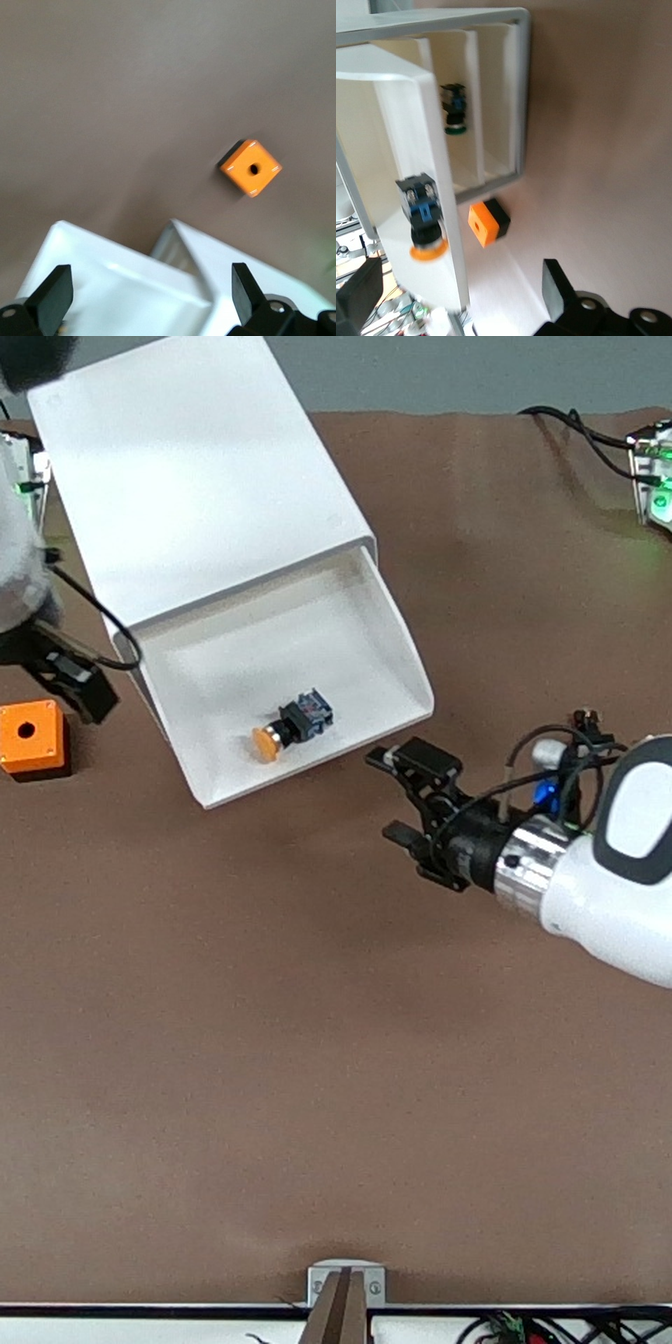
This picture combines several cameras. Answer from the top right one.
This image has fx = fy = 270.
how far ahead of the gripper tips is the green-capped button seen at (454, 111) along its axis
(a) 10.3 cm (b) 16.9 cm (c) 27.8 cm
(c) 27.8 cm
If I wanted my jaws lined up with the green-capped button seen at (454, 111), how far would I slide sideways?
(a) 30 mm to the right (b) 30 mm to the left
(b) 30 mm to the left
